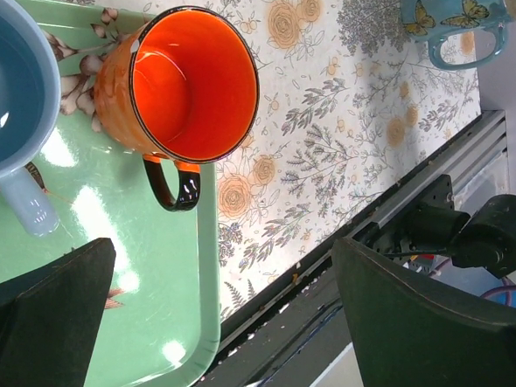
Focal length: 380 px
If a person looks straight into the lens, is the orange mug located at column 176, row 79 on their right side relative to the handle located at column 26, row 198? No.
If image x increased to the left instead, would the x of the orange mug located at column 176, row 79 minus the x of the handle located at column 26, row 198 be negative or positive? Negative.
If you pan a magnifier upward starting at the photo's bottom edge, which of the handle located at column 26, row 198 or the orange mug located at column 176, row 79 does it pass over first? The handle.
